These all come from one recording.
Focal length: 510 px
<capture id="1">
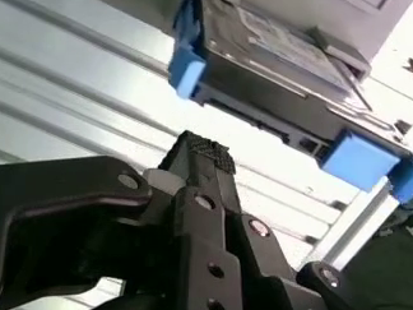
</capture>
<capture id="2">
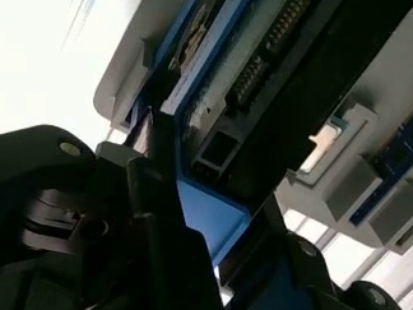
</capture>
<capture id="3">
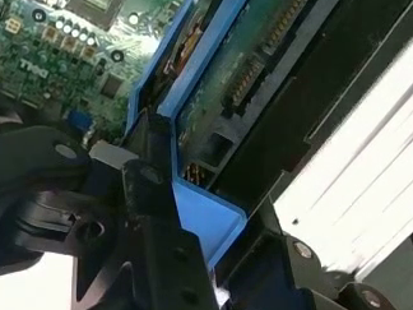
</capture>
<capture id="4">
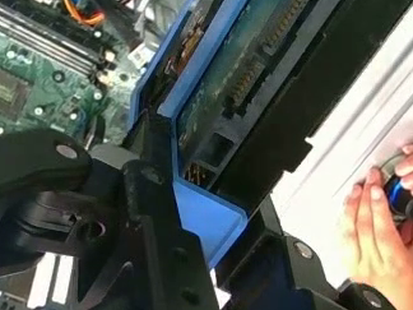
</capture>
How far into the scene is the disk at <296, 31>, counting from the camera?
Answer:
Approx. 0.119 meters
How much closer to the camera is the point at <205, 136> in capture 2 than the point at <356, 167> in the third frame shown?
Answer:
0.448 meters
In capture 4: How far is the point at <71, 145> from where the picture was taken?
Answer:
Approx. 0.113 meters
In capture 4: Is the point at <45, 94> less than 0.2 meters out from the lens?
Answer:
Nope
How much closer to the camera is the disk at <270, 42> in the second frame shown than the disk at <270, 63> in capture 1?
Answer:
0.099 meters
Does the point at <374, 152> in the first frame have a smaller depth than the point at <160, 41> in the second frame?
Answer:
Yep
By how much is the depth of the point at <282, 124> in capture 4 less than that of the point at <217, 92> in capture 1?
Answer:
0.081 meters
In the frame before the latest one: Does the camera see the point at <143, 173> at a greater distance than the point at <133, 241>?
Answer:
Yep
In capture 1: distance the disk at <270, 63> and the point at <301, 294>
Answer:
Approx. 0.138 meters
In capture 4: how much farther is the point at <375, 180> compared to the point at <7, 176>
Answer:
Approx. 0.457 meters
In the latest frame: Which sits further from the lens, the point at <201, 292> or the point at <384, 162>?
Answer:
The point at <384, 162>
